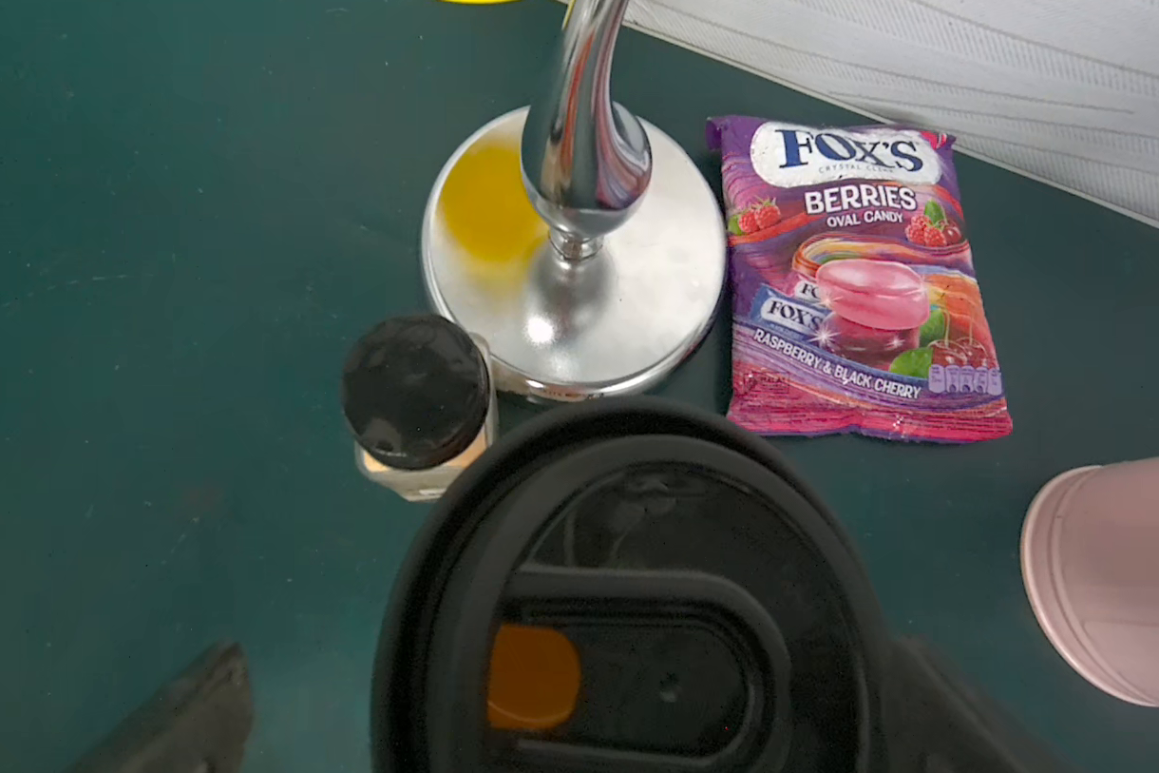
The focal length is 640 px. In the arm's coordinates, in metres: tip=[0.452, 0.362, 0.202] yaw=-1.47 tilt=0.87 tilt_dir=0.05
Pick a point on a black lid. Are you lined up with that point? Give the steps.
Black lid: pixel (414, 374)
Spot straight below the gripper: (529, 637)
Offset right in the image ≈ -0.038 m
Offset up in the image ≈ 0.070 m
Image right, in the arm's axes = (cos(yaw), sin(yaw)) = (cos(-1.47), sin(-1.47)) = (0.101, -0.995)
Image up, in the arm's axes = (-sin(yaw), cos(yaw)) = (0.995, 0.101)
Move = offset right * image right + offset up * image up = -0.038 * (0.101, -0.995) + 0.070 * (0.995, 0.101) = (0.066, 0.045) m
New position = tip + move = (0.452, 0.362) + (0.066, 0.045) = (0.518, 0.407) m
Distance to move = sqrt(0.066^2 + 0.045^2) = 0.080 m
Lined up (within 0.02 m)? 0.080 >= 0.02, so no
